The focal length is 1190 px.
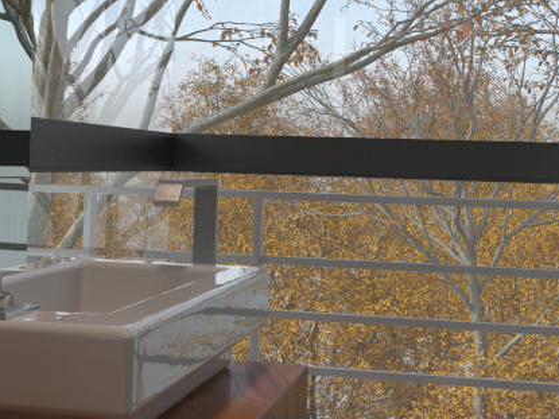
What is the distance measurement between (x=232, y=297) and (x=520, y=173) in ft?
4.41

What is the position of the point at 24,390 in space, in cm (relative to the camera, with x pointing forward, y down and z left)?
(114, 17, 24)

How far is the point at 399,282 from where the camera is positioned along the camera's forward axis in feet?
176

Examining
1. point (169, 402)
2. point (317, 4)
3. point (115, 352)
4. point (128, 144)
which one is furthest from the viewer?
point (317, 4)

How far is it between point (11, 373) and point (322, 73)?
545 inches

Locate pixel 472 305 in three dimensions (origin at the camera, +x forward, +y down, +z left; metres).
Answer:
(36.17, 2.82, -5.69)

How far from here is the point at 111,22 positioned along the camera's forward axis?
427 centimetres

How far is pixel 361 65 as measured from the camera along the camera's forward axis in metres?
15.2

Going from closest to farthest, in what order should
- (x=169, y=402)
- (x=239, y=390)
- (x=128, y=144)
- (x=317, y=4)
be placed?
(x=169, y=402) → (x=239, y=390) → (x=128, y=144) → (x=317, y=4)

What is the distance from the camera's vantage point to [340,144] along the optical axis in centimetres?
282

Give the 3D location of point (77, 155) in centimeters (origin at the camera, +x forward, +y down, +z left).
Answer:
(221, -10, 38)

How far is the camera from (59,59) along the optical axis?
12.2 metres

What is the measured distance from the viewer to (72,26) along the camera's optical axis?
399 cm

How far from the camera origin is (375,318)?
23.6 feet

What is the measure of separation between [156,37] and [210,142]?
41.5ft

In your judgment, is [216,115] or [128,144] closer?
[128,144]

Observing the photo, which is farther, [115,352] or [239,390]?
[239,390]

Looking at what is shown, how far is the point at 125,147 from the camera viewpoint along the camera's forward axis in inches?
98.8

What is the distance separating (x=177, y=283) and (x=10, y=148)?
0.34 m

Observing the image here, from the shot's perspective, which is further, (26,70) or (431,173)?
(431,173)

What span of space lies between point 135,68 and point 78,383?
3.43m

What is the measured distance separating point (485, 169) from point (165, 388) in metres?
1.65

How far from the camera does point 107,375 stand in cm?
113
